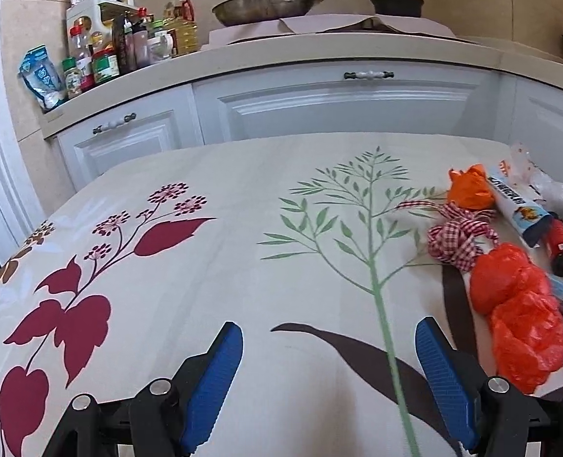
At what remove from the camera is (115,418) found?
6.5cm

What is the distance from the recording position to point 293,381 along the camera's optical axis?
5.37 inches

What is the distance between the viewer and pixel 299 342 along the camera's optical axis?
0.156m

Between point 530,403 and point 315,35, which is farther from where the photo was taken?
point 315,35

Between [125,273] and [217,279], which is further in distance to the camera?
[125,273]

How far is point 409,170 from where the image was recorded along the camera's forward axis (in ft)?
1.049

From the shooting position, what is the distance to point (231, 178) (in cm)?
36.1

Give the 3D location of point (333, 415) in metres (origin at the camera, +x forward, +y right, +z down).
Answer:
(0.118, 0.022, 0.087)

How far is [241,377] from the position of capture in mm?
143

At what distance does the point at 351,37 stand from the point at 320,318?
60.8cm

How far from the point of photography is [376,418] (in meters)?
0.112

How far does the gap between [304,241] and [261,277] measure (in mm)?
48

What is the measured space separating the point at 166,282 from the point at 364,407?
16.7 centimetres

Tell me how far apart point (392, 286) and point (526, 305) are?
0.090 m

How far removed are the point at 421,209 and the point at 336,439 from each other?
20.8 cm

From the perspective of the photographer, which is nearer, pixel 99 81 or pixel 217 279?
pixel 217 279

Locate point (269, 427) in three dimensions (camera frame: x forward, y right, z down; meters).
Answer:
(0.117, -0.009, 0.092)

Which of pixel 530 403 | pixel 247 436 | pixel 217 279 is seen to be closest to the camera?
pixel 530 403

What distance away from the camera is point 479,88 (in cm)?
61.6

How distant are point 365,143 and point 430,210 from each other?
19.6 cm

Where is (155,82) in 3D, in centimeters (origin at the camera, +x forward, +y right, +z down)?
(55.7, -28.5, -31.8)

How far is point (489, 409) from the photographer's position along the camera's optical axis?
2.15 inches

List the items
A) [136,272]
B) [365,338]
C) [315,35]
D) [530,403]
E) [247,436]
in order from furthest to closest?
[315,35] → [136,272] → [365,338] → [247,436] → [530,403]
